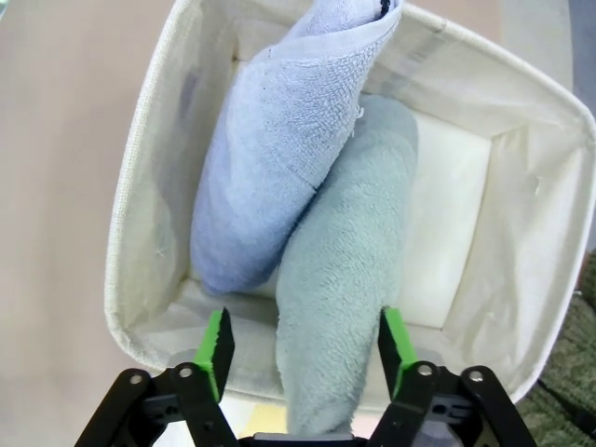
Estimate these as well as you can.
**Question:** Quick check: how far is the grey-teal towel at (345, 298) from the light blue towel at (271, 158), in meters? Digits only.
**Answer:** 0.079

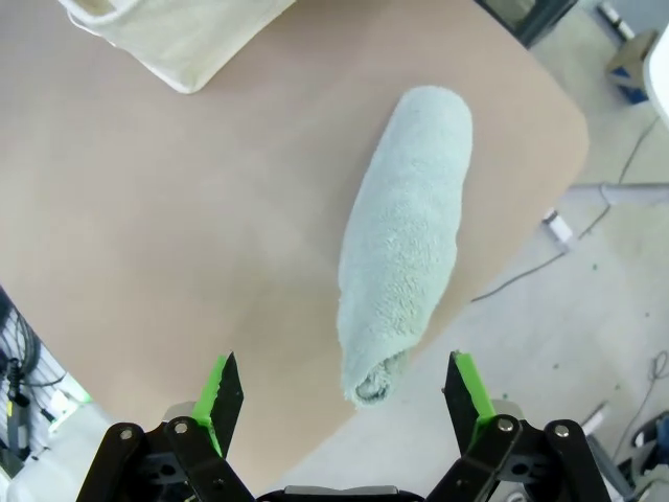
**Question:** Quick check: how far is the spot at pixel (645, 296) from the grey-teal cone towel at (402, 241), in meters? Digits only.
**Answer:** 1.717

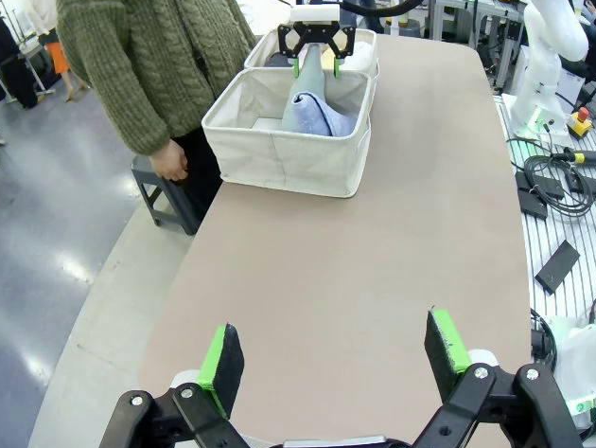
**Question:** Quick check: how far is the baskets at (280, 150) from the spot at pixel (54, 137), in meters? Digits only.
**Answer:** 3.135

